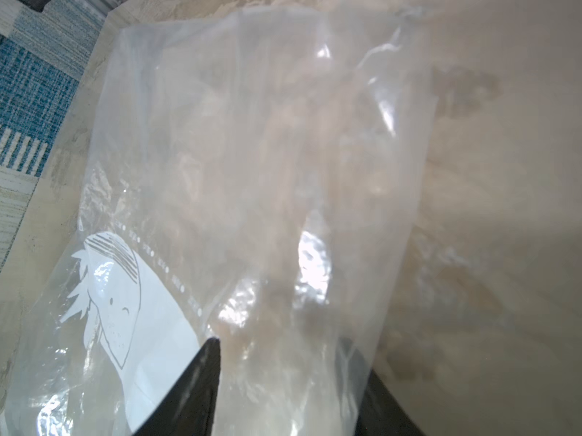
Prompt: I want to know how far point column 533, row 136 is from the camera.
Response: about 0.095 metres

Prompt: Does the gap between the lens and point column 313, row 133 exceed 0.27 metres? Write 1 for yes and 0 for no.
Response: 0

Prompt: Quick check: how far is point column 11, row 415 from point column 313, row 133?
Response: about 0.419 metres

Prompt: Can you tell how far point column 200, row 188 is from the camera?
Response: about 0.174 metres

